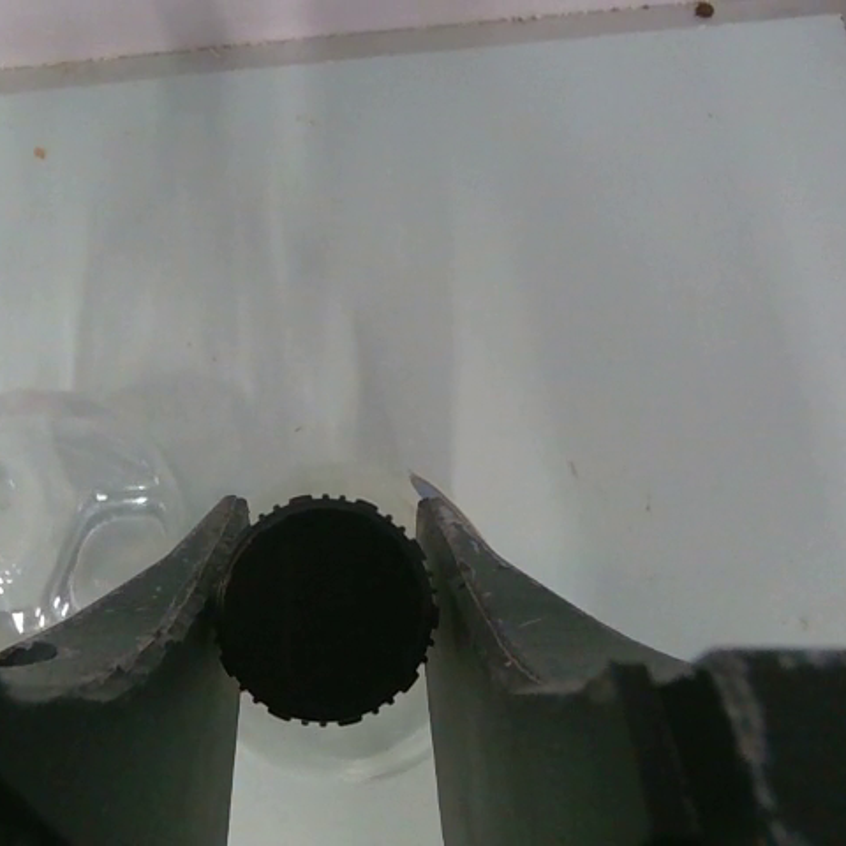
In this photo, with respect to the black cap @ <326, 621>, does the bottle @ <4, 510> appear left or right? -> Left.
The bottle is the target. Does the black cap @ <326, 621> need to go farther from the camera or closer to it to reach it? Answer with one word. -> Farther.
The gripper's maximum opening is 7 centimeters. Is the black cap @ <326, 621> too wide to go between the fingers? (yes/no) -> No.
